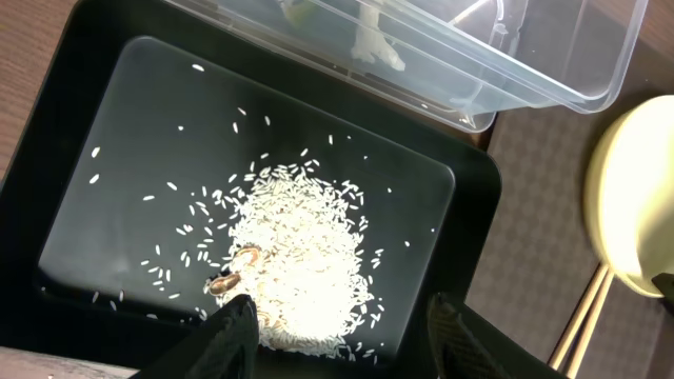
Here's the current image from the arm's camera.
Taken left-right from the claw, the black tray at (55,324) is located 16cm left.
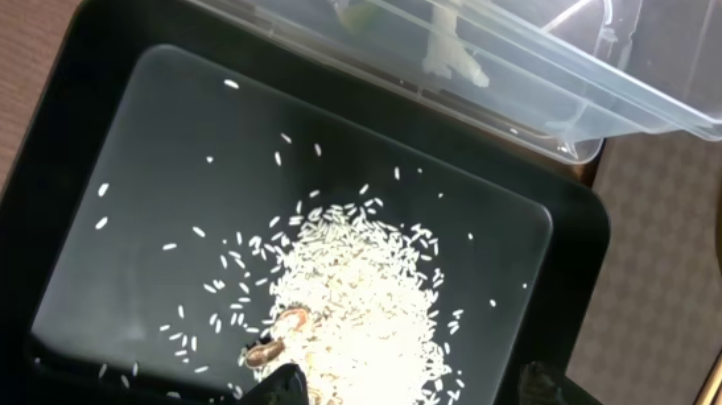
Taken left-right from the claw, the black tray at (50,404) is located 16cm left.
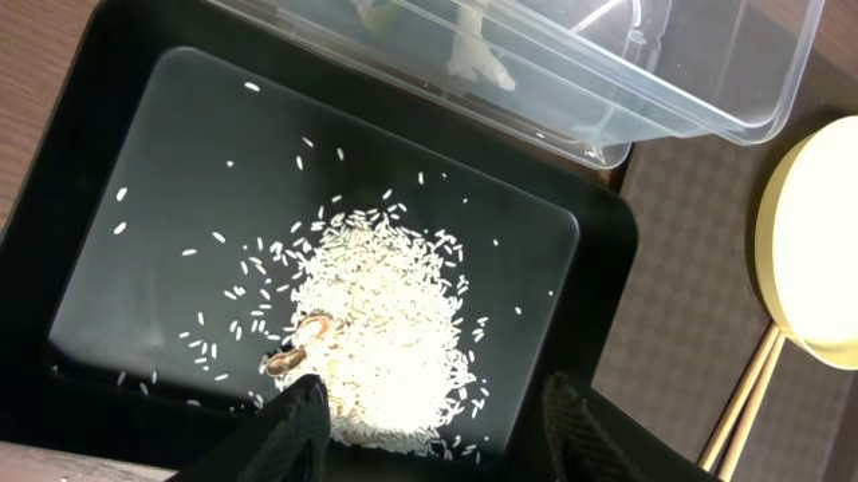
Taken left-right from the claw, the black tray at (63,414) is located 16cm left.
